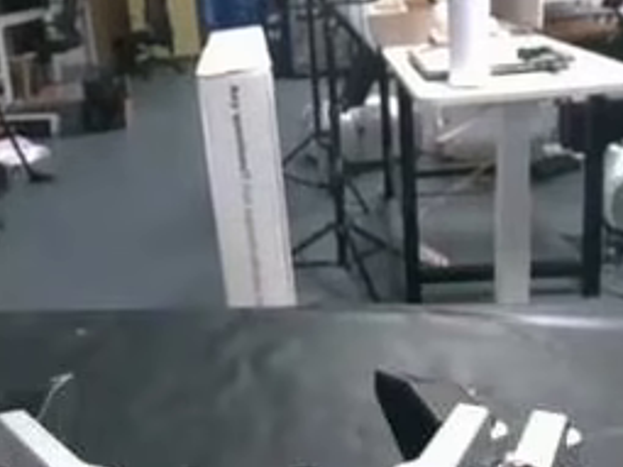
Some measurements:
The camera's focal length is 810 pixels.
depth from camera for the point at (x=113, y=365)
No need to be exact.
Close to 56 centimetres.
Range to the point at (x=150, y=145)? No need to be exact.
Its depth is about 474 centimetres.
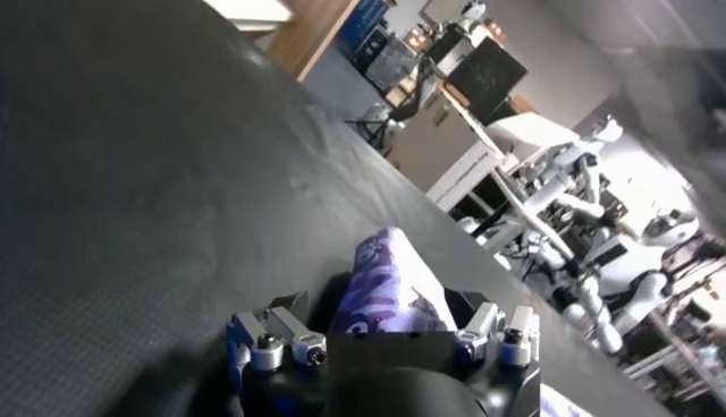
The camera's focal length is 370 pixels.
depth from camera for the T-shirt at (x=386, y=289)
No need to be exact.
Close to 22 centimetres.
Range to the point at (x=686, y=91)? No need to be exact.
Its depth is about 609 centimetres.
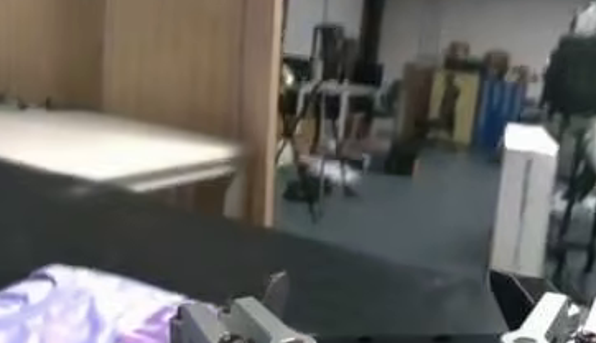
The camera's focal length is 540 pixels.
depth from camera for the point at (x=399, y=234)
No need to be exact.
Close to 349 centimetres.
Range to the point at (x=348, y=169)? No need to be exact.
Its depth is about 531 centimetres.
